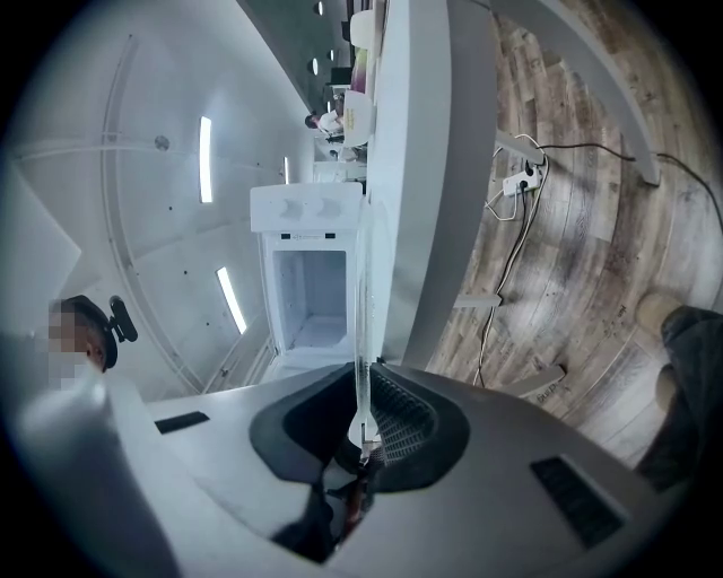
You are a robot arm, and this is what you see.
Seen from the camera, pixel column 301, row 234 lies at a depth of 0.355 metres.
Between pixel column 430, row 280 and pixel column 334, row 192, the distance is 0.276 metres.
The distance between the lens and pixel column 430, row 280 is 0.119 metres.
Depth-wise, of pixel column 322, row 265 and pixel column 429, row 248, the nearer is pixel column 429, row 248.
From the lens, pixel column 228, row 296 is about 2.244 metres away.
